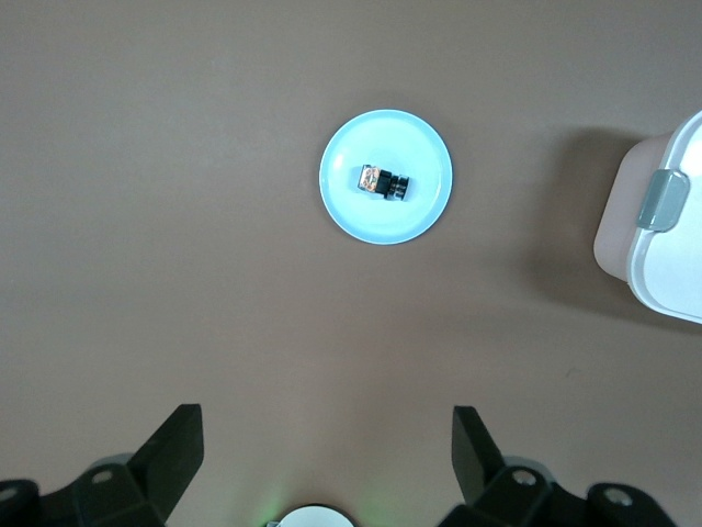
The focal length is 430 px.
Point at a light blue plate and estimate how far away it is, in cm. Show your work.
Location: (391, 139)
Edge pixels: (385, 110), (385, 244)
Span in pixels = 244 - 110 = 134 px
True span: about 18.6 cm
Depth = focal length * true span / span in pixels = 430 * 18.6 / 134 = 59.7 cm
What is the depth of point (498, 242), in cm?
62.6
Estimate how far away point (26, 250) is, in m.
0.656
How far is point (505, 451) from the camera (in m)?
0.688
